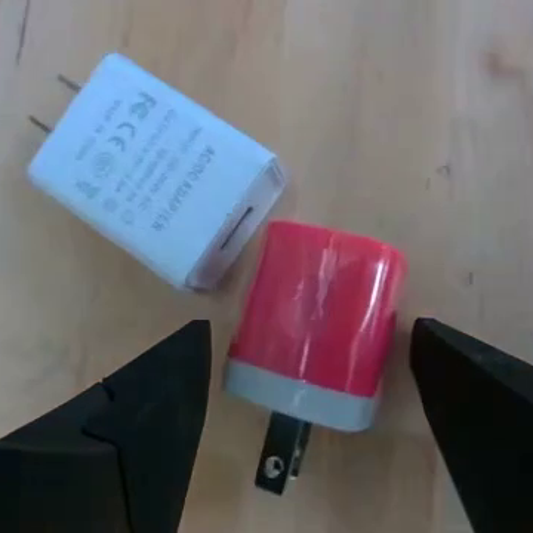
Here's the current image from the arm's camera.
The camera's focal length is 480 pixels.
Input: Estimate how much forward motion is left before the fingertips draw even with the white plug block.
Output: 0.7 cm
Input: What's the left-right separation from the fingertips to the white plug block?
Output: left by 3.8 cm
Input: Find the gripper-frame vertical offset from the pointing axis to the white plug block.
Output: up by 3.9 cm
